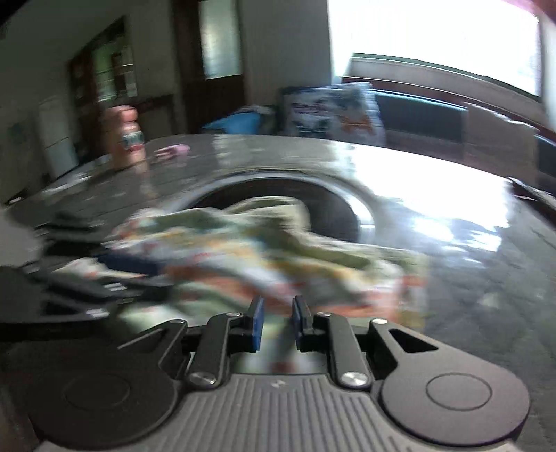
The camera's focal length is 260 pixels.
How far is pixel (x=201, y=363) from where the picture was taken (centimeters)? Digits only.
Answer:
6.2
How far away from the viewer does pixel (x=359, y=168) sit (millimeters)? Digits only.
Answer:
404
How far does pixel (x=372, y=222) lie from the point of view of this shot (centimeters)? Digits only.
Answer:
27.7
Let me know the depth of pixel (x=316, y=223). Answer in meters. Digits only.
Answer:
0.284
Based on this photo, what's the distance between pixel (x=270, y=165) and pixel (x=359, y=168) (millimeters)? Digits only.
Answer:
152
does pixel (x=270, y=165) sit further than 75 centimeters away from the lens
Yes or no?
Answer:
No.
